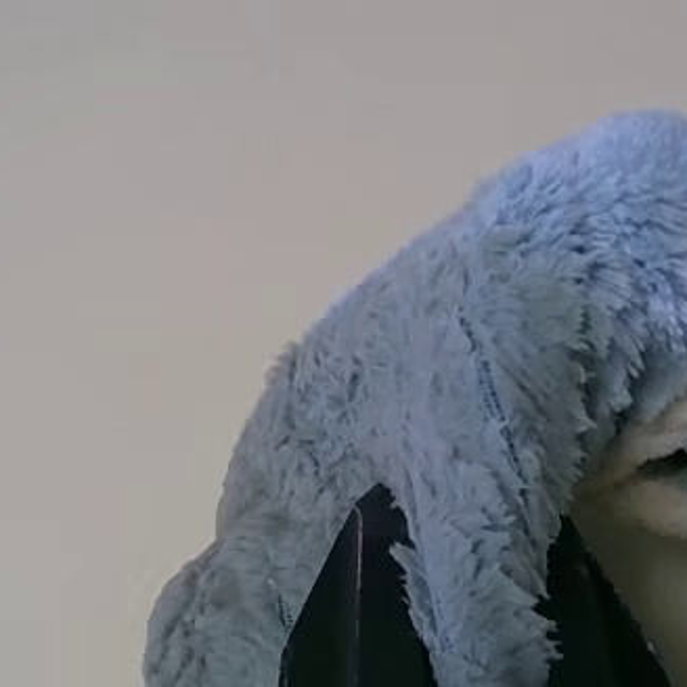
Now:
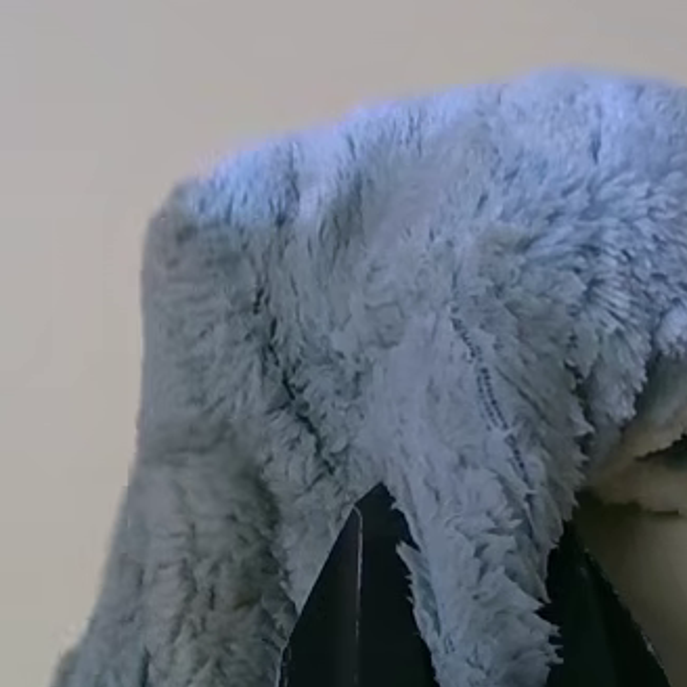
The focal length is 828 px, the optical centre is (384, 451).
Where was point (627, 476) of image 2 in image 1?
moved
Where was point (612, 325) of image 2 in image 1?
moved
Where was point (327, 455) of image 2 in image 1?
moved
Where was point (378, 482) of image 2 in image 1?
moved
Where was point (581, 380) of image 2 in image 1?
moved
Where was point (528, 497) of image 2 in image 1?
moved
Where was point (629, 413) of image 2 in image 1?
moved
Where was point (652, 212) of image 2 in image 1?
moved
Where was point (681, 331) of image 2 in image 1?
moved
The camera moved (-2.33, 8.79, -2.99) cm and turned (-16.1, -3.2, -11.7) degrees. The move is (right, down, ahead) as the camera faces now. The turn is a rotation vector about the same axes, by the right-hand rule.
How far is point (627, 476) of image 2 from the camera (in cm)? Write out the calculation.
In image 1: it moved, so can't triangulate
Depth ~ 13.8 cm
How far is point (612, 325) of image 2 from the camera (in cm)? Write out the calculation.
In image 1: it moved, so can't triangulate
Depth ~ 11.2 cm
